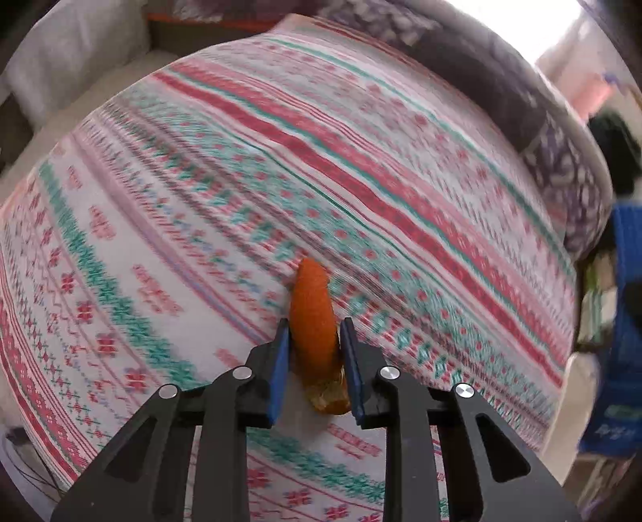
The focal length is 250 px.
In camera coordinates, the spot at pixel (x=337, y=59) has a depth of 8.7 inches.
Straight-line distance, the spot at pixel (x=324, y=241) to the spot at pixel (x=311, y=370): 3.0 inches.
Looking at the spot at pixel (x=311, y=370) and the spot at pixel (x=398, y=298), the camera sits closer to the spot at pixel (x=311, y=370).
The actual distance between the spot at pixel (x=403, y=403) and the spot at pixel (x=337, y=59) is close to 13.1 inches.
